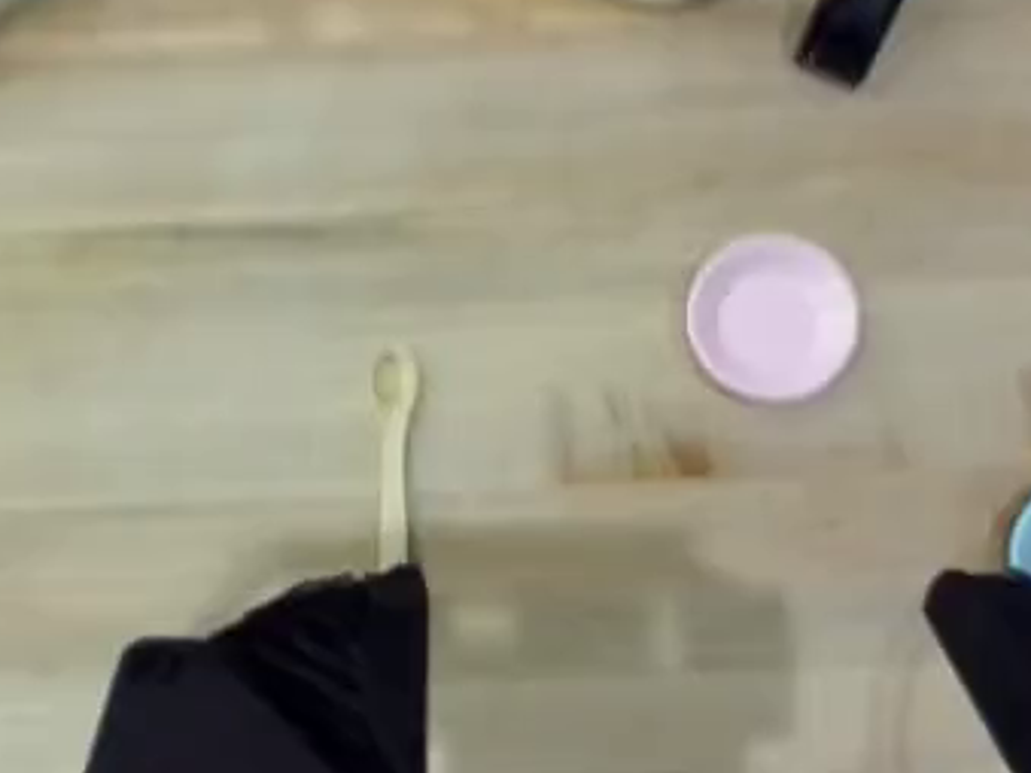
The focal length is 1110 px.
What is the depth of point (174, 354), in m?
0.53
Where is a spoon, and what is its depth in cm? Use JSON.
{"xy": [393, 458], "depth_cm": 52.5}
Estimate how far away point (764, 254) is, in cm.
52.0
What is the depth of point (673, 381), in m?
0.53
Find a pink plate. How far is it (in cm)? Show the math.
Position in the image: (774, 318)
Edges: (685, 319), (859, 319)
Span in pixels = 859 - 685 = 174 px
Actual span ~ 8.0 cm
Distance = focal length * actual span / span in pixels = 1110 * 8.0 / 174 = 51.0 cm
